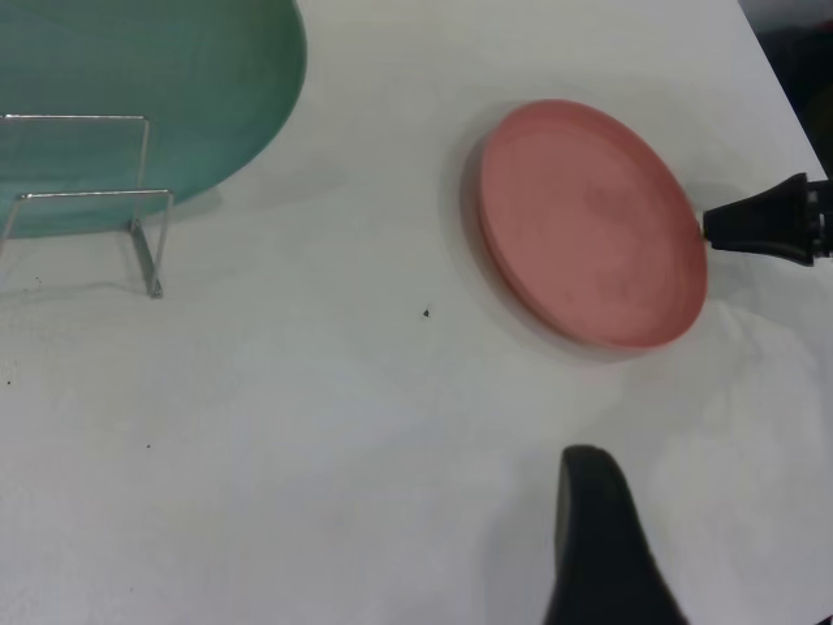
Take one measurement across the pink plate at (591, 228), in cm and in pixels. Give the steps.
Actual size ≈ 13.6 cm
Edge pixels: (528, 104), (649, 346)
Apparent size = √((649 - 528)² + (346 - 104)²) = 271 px
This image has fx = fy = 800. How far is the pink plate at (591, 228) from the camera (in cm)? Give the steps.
Distance = focal length · actual size / apparent size = 800 · 13.6 / 271 = 40.1 cm
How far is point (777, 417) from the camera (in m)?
0.43
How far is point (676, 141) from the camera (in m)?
0.47
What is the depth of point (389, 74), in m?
0.38
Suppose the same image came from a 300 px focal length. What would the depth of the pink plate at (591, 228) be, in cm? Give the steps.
Distance = focal length · actual size / apparent size = 300 · 13.6 / 271 = 15.1 cm
